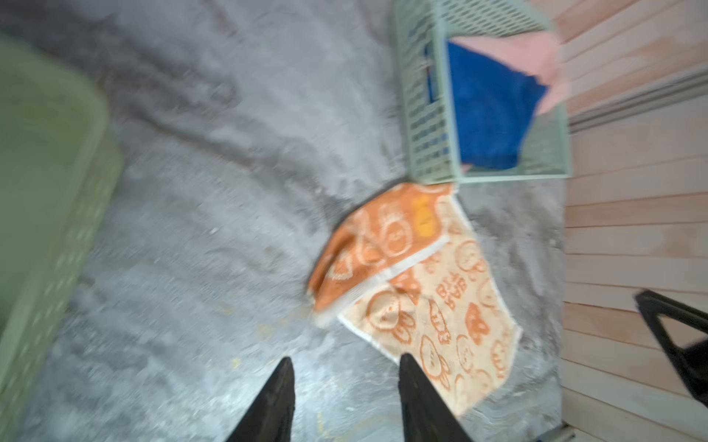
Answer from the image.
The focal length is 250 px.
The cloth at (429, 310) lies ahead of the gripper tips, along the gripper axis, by 8 inches.
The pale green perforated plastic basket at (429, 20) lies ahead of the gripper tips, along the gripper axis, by 12 inches.
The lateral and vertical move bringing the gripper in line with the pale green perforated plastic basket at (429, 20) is 4 inches to the right and 6 inches up.
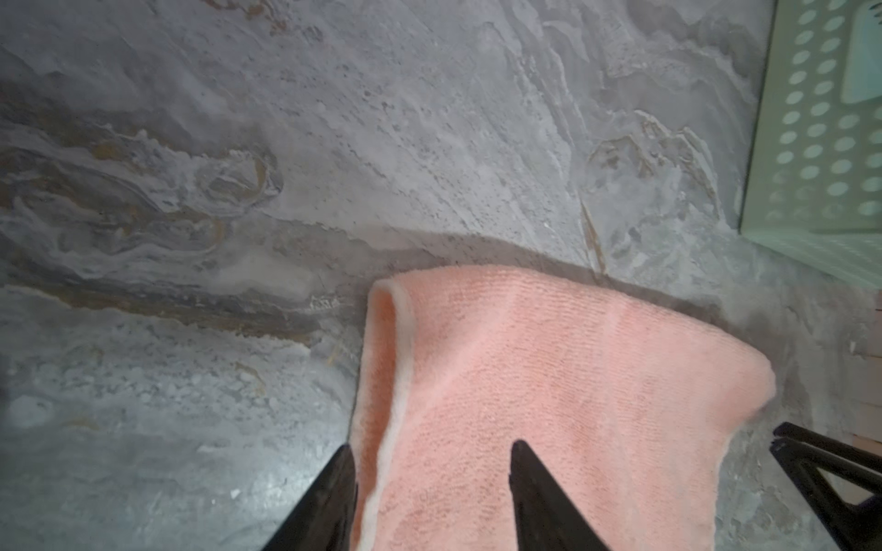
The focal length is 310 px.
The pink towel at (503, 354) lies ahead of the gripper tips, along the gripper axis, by 3 inches.
